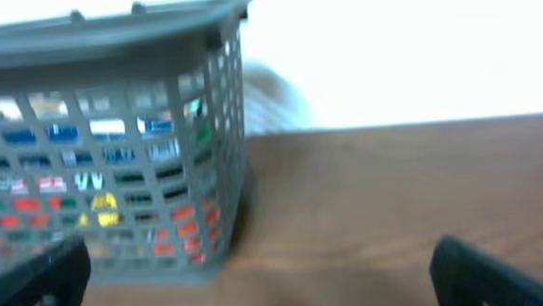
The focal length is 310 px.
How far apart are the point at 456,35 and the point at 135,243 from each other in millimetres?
602

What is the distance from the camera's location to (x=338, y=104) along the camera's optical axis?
2.035 feet

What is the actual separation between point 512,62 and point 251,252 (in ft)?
1.90

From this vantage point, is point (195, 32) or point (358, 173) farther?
point (358, 173)

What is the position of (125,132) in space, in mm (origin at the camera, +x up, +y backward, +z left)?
(15, -220, 107)

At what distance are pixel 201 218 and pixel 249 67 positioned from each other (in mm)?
376

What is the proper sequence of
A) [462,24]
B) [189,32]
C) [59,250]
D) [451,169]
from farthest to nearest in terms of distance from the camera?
[462,24] > [451,169] > [189,32] > [59,250]

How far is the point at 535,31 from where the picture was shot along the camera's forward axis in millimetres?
537

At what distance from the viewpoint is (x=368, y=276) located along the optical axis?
0.33 metres

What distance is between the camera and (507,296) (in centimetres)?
6.7

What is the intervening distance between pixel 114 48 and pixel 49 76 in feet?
0.18

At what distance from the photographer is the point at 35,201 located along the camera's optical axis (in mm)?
262

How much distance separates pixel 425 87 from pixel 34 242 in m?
0.65

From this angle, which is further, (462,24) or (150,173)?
(462,24)

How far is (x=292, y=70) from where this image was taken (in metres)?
0.59

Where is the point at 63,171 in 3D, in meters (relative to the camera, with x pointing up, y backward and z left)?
(-0.015, -0.241, 0.168)

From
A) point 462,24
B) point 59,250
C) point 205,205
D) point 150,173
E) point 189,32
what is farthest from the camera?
point 462,24

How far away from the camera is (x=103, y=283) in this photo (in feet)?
1.15

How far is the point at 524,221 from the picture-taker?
0.38 meters

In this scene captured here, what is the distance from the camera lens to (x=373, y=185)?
0.47 metres

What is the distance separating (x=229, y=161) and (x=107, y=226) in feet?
0.44

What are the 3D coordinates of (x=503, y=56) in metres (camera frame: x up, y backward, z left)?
(0.175, -0.560, -0.421)

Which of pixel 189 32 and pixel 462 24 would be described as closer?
pixel 189 32
